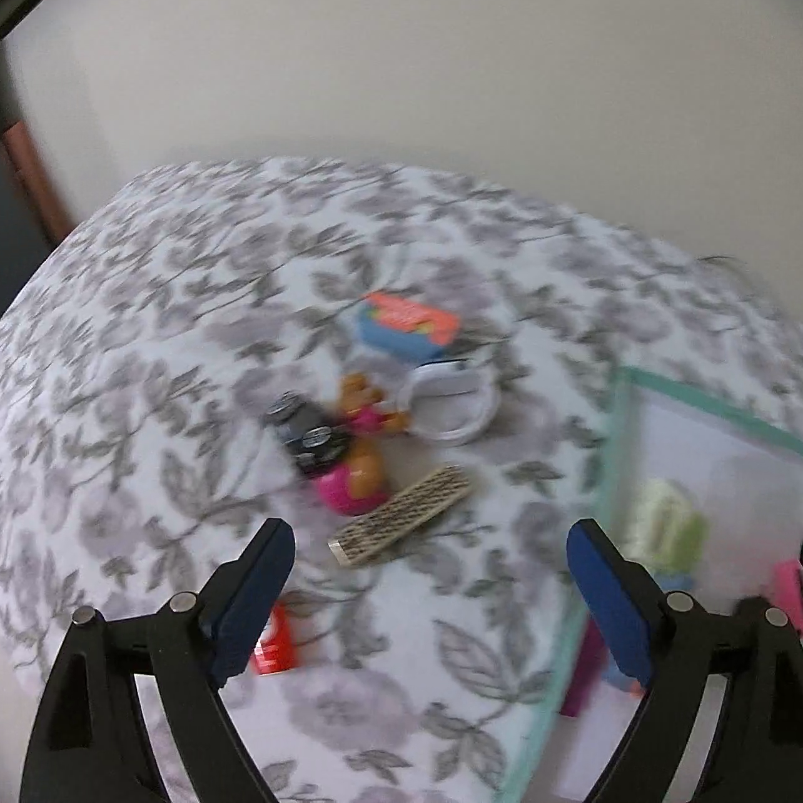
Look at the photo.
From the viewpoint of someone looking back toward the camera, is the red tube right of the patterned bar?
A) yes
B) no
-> A)
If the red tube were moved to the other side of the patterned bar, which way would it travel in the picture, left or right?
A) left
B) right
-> B)
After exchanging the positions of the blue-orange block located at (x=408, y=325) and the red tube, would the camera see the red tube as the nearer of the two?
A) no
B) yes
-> A)
